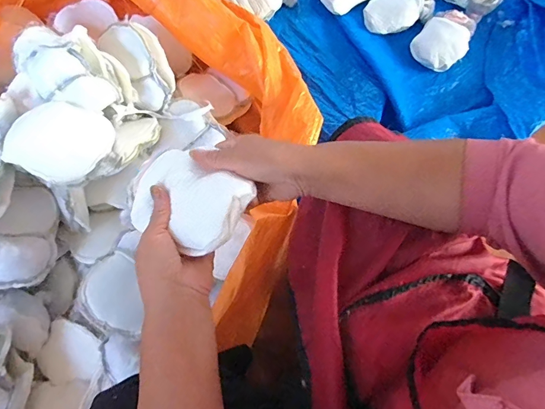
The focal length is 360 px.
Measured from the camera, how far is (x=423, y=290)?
16.40 inches

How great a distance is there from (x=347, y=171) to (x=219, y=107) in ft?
1.568

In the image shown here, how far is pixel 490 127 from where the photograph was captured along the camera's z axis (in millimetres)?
835

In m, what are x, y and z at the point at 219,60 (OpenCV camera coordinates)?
(-0.110, -0.296, 0.713)

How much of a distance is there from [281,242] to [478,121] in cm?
56.0

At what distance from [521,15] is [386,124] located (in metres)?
0.504

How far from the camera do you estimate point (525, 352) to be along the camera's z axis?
27.5 centimetres

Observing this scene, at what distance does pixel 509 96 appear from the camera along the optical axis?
0.862 m

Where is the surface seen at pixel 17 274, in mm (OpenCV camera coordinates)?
(-393, 105, 544)

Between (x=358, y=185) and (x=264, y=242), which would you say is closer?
(x=358, y=185)

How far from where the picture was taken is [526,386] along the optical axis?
25.1cm

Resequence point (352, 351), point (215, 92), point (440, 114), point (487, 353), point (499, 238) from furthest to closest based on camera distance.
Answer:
1. point (440, 114)
2. point (215, 92)
3. point (352, 351)
4. point (499, 238)
5. point (487, 353)

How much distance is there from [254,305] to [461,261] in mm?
356

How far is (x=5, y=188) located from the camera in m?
0.547

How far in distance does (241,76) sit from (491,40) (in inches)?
27.47

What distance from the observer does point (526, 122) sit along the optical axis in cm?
79.6

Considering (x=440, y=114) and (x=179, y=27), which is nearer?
(x=179, y=27)

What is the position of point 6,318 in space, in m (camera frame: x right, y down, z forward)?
(-0.417, 0.175, 0.557)

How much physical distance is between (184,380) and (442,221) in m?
0.287

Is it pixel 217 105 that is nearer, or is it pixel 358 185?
pixel 358 185

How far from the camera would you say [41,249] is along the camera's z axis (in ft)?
1.909

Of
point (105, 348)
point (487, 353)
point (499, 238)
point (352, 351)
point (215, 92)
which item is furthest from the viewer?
point (215, 92)

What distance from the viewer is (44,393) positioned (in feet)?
2.083
